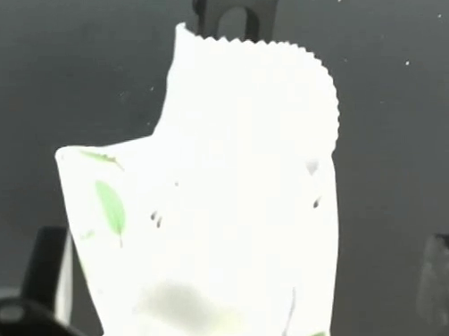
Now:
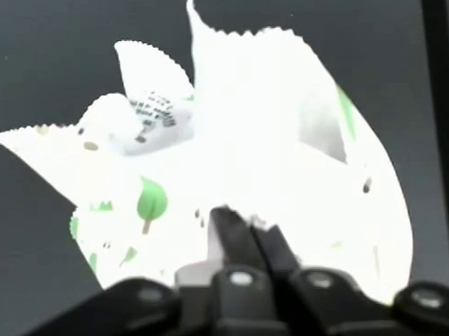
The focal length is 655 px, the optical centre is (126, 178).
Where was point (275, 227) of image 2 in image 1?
moved
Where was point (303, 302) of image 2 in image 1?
on the gripper
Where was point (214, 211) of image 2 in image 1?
moved
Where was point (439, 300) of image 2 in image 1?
on the gripper
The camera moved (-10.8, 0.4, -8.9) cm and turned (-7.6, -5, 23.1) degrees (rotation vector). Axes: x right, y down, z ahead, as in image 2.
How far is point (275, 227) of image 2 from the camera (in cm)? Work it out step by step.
In image 1: it moved, so can't triangulate
Estimated depth ≈ 15.5 cm
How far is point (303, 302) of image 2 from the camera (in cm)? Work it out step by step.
In image 1: it moves with the camera, so can't triangulate
Estimated depth ≈ 12.1 cm
